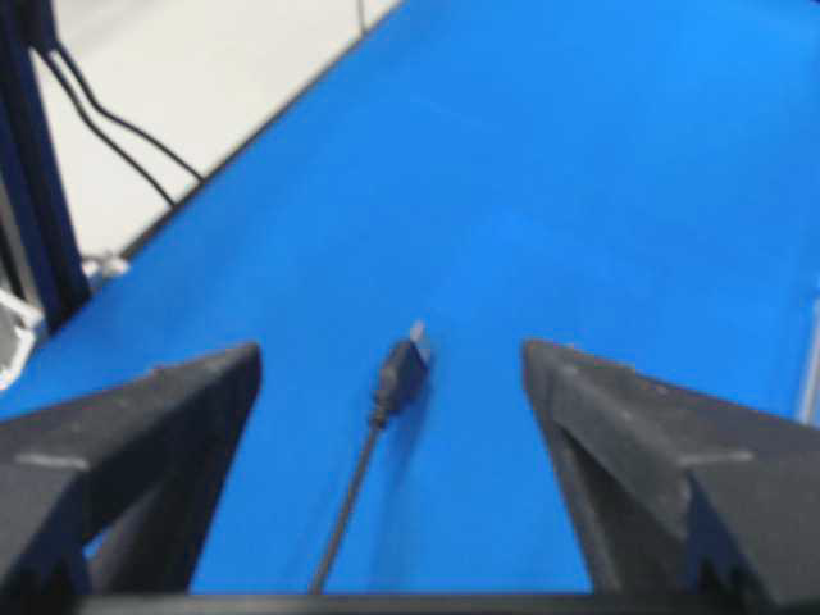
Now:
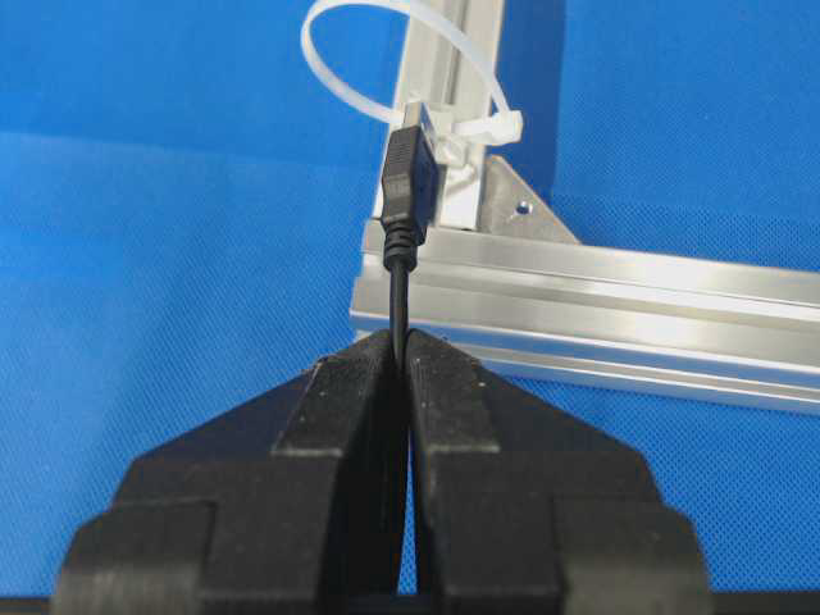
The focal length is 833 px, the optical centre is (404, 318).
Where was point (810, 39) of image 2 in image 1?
out of view
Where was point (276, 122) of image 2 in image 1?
out of view
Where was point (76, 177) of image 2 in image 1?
out of view
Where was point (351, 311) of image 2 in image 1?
out of view
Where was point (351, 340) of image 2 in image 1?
out of view
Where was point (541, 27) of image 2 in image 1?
out of view
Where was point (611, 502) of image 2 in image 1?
on the gripper
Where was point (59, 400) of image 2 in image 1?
out of view
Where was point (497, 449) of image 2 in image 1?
on the gripper
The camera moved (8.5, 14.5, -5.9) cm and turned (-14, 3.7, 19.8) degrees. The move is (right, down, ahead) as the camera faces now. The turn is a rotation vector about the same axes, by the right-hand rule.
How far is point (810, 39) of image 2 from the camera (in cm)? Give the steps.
Same point in image 1: out of view, so can't triangulate
Estimated depth ≈ 29.1 cm
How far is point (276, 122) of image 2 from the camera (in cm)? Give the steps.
Same point in image 1: out of view, so can't triangulate
Estimated depth ≈ 27.7 cm
